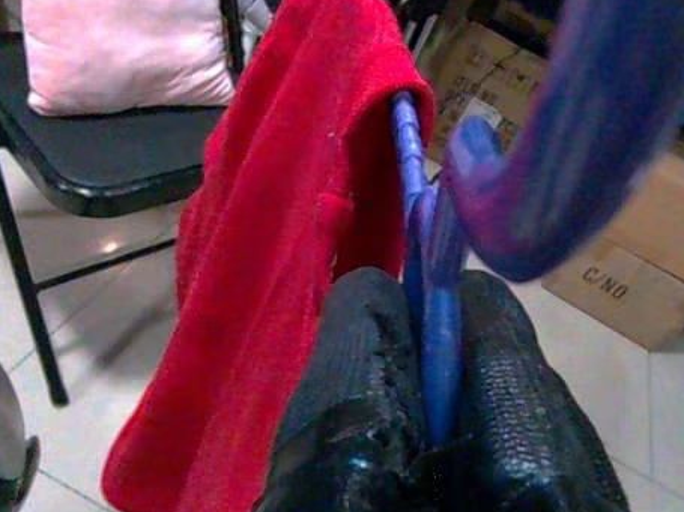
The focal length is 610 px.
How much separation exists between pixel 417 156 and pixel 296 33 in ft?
0.35

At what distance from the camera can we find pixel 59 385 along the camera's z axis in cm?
92.7

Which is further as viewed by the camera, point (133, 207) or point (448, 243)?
point (133, 207)

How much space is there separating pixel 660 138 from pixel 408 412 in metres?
0.04

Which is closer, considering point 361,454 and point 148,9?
point 361,454

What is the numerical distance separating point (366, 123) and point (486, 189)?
0.192 ft

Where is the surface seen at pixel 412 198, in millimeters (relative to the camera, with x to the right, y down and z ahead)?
(11, -9, 91)

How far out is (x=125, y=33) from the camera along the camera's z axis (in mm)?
806

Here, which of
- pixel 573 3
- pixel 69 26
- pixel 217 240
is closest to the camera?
pixel 573 3

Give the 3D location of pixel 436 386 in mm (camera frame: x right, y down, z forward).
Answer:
(11, 15, 67)

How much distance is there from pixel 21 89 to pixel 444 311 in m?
0.92

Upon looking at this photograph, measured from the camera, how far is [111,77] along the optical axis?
0.82m

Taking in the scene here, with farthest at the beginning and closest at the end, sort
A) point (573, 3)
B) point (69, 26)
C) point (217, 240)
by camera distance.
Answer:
point (69, 26) > point (217, 240) > point (573, 3)

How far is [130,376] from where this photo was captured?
98.5cm

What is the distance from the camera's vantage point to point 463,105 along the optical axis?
1524mm

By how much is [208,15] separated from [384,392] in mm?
910

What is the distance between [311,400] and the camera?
0.06m

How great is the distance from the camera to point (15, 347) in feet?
3.20

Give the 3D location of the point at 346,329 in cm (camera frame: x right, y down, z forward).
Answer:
(0.1, 0.8, 7.0)

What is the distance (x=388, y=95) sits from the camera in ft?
0.37

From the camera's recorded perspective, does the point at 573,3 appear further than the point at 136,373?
No

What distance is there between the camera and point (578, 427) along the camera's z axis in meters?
0.06
